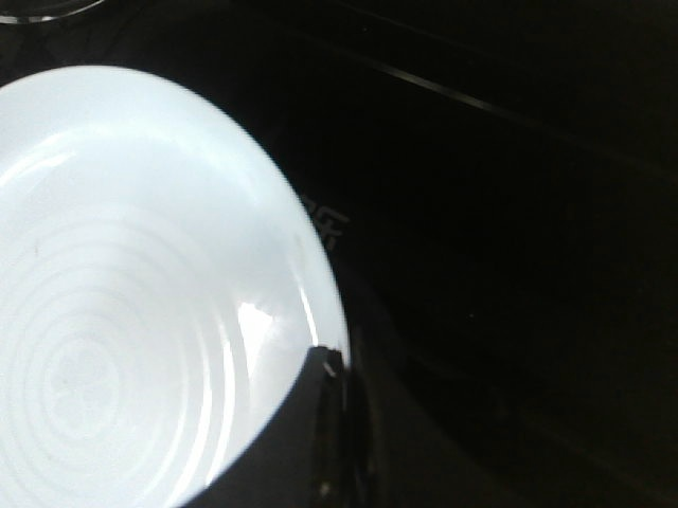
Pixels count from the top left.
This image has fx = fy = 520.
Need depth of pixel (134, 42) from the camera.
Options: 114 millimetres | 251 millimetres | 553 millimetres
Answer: 251 millimetres
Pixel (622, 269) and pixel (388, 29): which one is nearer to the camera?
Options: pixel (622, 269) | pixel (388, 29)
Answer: pixel (622, 269)
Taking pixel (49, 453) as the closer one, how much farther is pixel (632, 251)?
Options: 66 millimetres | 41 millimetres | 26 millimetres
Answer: 26 millimetres
